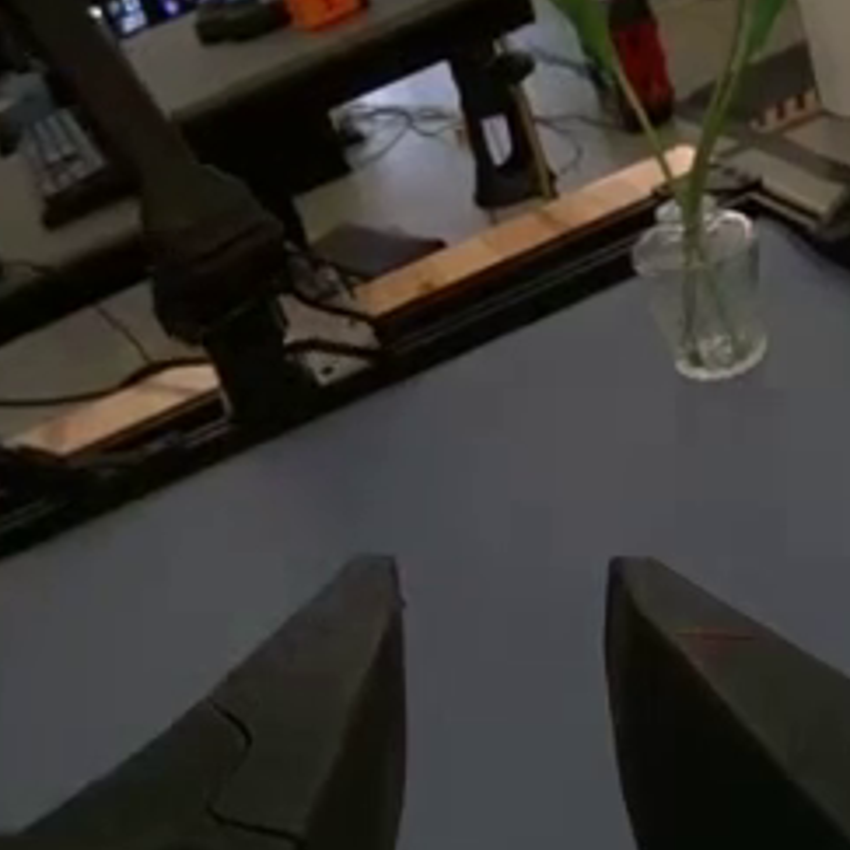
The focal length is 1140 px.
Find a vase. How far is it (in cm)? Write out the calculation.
Pixel: (694, 267)
Endpoints: (693, 226), (706, 380)
Apparent span = √((706 − 693)² + (380 − 226)²) = 155 px
Real span ≈ 8.9 cm
Distance = focal length × real span ÷ apparent span = 1140 × 8.9 ÷ 155 = 65.5 cm
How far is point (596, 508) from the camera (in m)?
0.594
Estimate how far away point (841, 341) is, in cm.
64.7
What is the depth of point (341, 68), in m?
1.097
